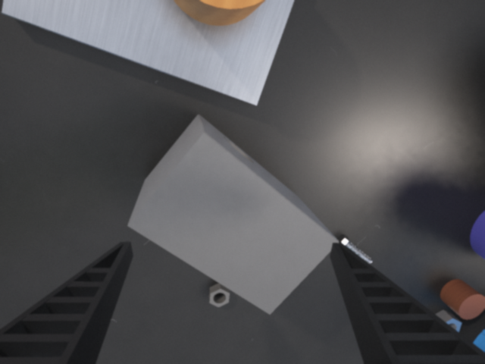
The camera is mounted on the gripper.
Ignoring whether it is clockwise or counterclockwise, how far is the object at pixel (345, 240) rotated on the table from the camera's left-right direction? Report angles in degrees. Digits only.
41

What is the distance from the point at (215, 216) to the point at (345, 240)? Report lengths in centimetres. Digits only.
11.7

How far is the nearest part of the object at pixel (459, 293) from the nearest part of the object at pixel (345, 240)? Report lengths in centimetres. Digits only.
7.6

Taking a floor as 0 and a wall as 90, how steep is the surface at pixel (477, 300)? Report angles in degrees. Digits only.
0

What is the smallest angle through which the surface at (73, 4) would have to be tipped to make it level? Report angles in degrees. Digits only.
0

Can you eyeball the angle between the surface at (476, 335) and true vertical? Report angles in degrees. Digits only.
1

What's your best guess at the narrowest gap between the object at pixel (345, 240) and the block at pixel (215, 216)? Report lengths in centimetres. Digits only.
4.5

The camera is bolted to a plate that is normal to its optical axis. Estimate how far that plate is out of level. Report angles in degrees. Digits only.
21

